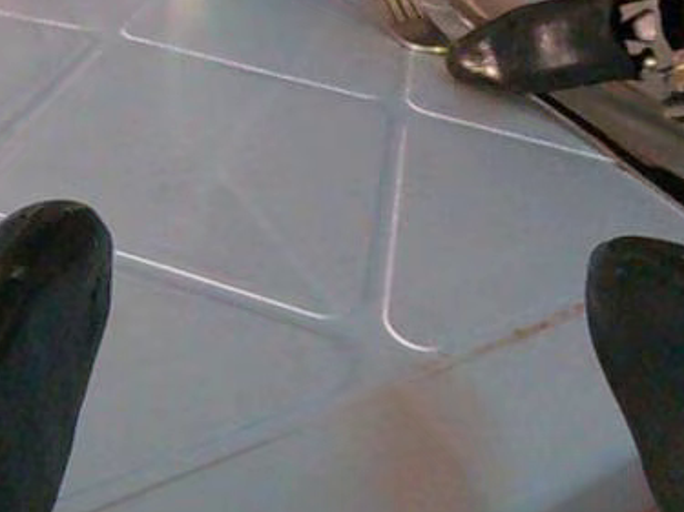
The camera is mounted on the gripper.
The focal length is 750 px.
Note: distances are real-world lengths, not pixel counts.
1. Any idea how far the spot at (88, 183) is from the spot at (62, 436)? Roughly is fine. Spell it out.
One hundred seventeen millimetres
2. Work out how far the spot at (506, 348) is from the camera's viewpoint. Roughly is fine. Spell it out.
One hundred sixty-three millimetres
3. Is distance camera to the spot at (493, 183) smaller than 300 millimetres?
Yes
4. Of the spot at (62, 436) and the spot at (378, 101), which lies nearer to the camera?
The spot at (62, 436)
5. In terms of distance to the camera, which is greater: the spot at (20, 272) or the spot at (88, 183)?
The spot at (88, 183)
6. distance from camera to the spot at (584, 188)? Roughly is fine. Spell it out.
Two hundred nineteen millimetres
